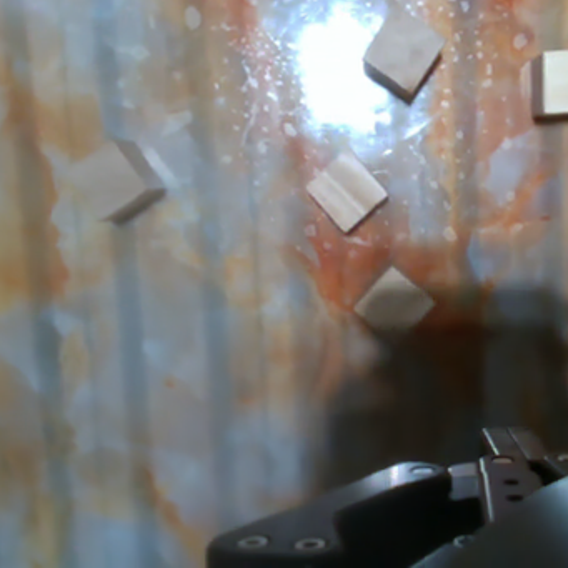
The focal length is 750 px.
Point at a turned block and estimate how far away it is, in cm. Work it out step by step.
Position in the image: (407, 45)
Opposite edges: (383, 85), (422, 21)
Apparent size = sqrt((422 - 383)**2 + (85 - 21)**2) = 75 px
Actual size ~ 3.5 cm
Distance from the camera = focal length * actual size / apparent size = 750 * 3.5 / 75 = 35.0 cm
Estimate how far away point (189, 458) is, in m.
0.41
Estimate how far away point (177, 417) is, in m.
0.41
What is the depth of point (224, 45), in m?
0.39
